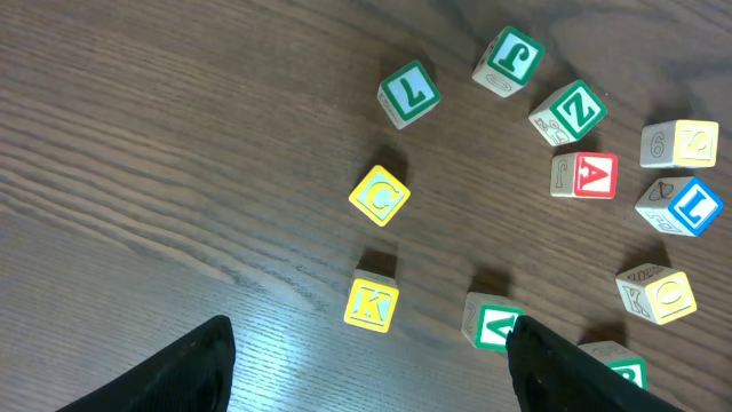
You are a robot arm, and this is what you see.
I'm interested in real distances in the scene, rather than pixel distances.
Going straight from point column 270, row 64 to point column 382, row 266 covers 0.166 m.
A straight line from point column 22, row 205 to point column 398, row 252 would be 0.269 m long.
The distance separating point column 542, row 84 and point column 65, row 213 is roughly 0.357 m.
